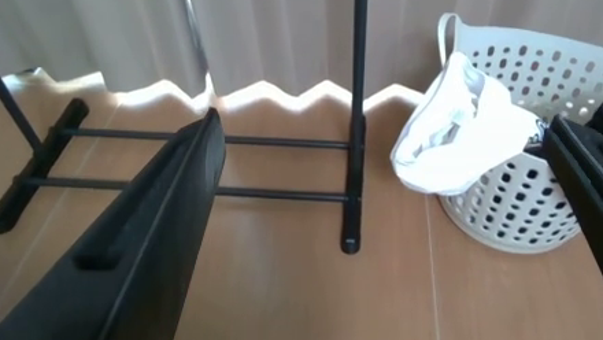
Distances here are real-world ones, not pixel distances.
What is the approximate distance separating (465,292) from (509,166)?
294mm

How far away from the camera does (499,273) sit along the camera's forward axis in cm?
87.5

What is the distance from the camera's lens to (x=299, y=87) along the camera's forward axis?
1.206 meters

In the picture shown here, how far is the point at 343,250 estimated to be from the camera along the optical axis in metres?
0.932

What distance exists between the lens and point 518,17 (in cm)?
97.2

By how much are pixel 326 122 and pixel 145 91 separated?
0.518m

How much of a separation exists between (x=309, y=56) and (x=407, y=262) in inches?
22.73

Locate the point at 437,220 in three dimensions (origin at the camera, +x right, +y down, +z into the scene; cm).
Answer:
(30.2, 11.1, 96.6)

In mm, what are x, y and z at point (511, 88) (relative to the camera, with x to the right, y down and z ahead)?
(478, -185, 960)

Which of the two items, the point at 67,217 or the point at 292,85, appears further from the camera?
the point at 292,85

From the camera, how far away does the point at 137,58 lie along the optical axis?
121.0 cm

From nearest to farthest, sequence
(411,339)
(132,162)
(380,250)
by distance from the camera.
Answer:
(411,339), (380,250), (132,162)

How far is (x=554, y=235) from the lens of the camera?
2.646 ft

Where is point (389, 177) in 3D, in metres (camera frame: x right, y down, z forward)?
(0.213, 0.018, 1.058)

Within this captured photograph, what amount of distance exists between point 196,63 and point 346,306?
715 mm

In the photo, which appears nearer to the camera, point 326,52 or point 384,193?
point 384,193

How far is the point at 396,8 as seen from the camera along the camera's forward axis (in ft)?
3.428

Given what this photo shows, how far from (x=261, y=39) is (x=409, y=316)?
74.2cm

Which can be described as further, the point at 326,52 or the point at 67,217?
the point at 326,52

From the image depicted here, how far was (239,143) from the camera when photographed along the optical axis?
1151 millimetres

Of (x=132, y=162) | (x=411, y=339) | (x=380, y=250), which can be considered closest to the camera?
(x=411, y=339)

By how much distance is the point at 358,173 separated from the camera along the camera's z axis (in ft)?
3.336

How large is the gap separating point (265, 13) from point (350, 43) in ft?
0.712
